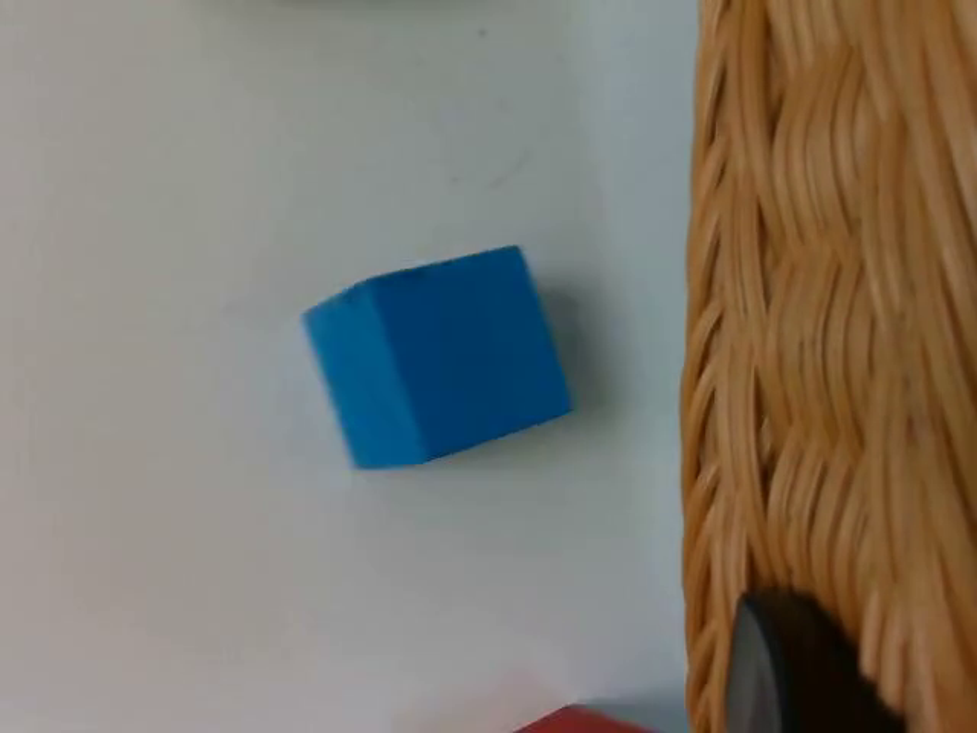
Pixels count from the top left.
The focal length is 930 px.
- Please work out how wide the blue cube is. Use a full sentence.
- In reality, the blue cube is 7.1cm wide.
